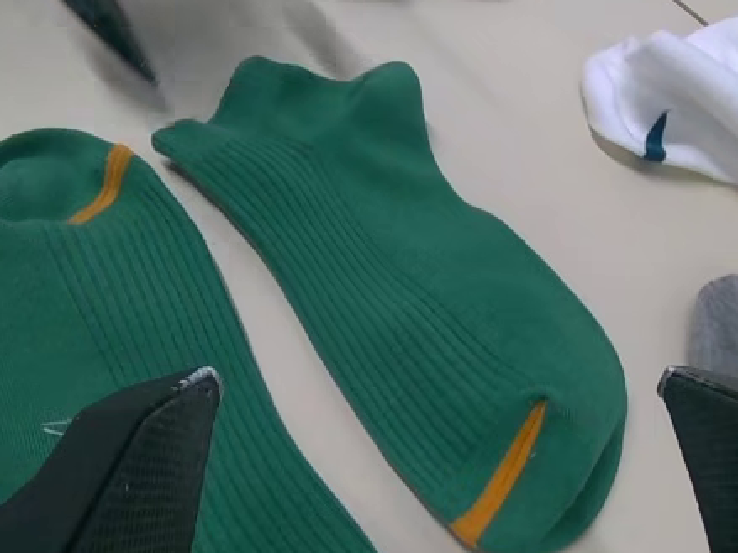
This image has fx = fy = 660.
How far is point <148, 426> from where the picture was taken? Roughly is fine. 8 centimeters
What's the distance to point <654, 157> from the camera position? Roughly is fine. 27 centimeters
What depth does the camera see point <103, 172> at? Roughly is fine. 24 centimeters
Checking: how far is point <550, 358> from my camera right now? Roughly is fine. 20 centimeters
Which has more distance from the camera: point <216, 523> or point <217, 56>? point <217, 56>
